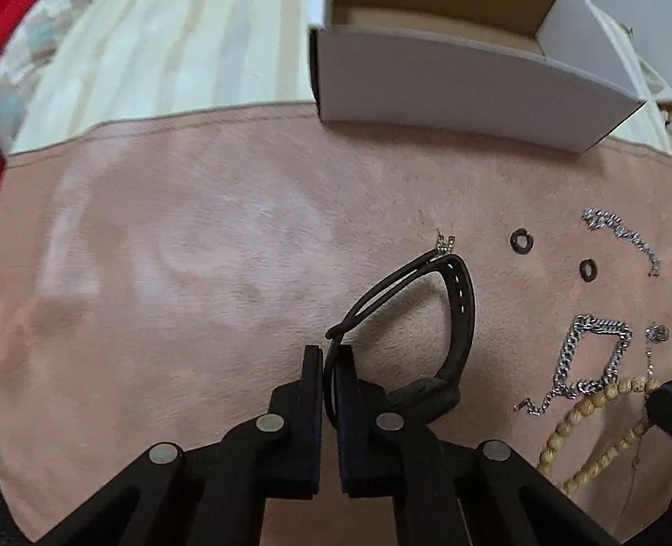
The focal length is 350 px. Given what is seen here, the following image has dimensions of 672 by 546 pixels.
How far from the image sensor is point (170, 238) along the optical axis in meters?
0.176

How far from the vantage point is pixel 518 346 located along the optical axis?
0.565 ft

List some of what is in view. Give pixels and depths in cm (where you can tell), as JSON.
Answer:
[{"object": "black wristband", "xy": [457, 327]}, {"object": "wooden bead bracelet", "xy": [597, 436]}, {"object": "pink suede-like cloth", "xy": [210, 232], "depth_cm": 17.8}, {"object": "striped cloth", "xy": [188, 37], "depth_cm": 20.3}]

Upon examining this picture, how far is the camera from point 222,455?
0.064 metres

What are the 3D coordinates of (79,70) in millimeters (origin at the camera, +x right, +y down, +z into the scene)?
(-224, -177, 198)

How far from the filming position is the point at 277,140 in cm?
18.8

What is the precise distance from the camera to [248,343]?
0.553 ft

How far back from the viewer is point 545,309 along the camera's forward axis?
0.176 metres

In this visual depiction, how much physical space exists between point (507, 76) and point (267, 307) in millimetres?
185

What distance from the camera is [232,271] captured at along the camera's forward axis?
0.573 feet

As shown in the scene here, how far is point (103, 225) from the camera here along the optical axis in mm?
176

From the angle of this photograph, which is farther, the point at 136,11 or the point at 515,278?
the point at 136,11

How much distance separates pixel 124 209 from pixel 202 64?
117 mm

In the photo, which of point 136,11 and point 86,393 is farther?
point 136,11

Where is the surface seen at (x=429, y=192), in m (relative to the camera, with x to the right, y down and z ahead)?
(0.053, -0.045, 0.186)

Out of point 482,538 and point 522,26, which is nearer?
point 482,538

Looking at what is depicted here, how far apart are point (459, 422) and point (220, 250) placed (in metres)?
0.159

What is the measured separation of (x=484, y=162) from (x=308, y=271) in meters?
0.126
